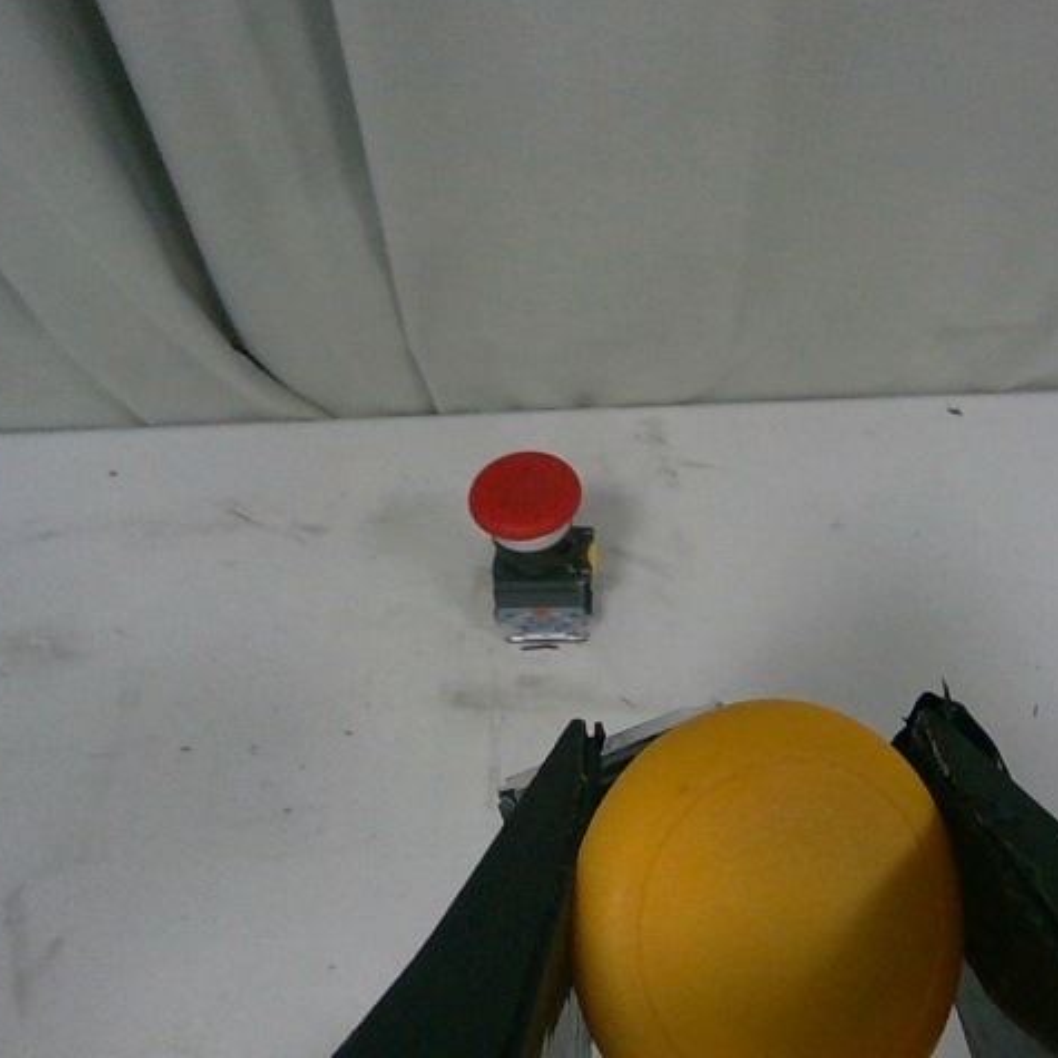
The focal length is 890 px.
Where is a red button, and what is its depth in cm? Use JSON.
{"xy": [526, 495], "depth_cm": 30.1}
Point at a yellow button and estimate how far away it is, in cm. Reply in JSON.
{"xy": [769, 892], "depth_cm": 7.4}
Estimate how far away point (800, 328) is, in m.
0.382
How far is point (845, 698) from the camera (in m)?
0.334
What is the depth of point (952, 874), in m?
0.082
